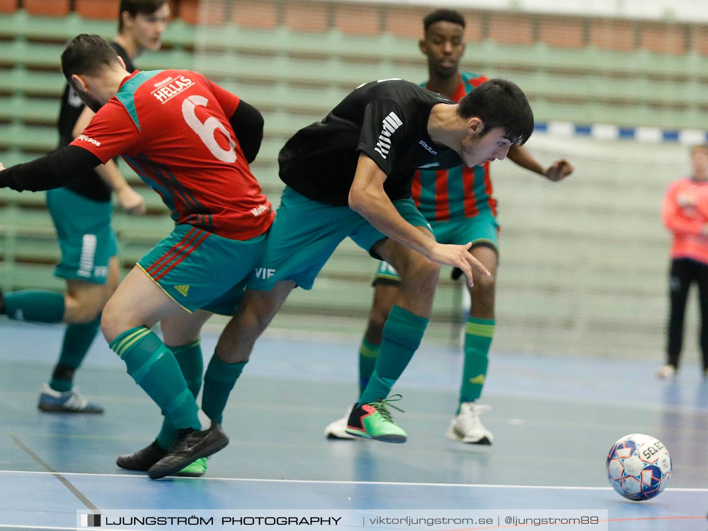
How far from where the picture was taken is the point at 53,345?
51.7 feet

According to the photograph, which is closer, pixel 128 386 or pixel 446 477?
pixel 446 477

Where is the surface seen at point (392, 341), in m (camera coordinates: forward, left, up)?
(7.01, -0.14, -0.29)

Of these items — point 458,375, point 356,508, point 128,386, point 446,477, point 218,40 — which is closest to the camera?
point 356,508

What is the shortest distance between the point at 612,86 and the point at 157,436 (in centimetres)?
1501

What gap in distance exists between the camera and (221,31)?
20.9 m

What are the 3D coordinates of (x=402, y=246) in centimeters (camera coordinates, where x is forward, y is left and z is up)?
(677, -17, 7)

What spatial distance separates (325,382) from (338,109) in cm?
632

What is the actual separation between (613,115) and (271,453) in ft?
47.6

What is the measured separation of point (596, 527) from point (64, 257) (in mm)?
4366

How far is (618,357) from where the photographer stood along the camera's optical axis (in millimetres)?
20503

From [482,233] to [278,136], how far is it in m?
12.5

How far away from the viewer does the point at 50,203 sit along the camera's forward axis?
9155 mm

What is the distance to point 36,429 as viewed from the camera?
792 cm

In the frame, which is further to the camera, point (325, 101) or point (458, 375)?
point (325, 101)

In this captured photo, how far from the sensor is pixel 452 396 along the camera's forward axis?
1204 cm

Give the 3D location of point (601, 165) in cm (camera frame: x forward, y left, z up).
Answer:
(2041, -270, 109)

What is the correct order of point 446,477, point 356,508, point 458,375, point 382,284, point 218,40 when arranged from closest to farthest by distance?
point 356,508 → point 446,477 → point 382,284 → point 458,375 → point 218,40

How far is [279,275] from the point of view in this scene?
6.62 m

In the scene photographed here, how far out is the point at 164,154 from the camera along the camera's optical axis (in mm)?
6180

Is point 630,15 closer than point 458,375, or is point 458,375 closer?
point 458,375

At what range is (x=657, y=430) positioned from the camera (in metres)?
9.80

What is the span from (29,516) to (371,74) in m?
16.5
